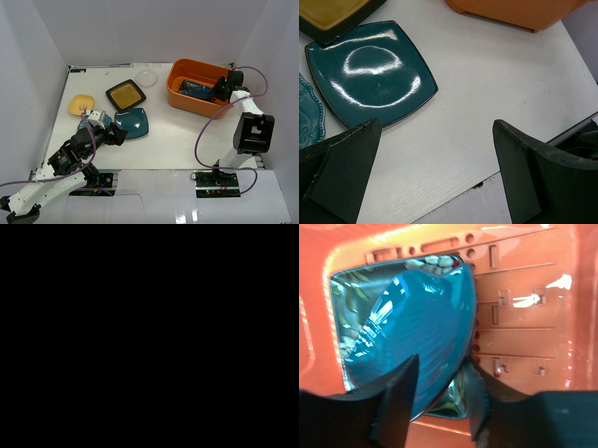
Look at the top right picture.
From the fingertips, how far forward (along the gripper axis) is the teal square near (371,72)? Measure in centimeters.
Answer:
18.0 centimeters
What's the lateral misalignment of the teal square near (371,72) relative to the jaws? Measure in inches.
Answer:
left 4.7 inches
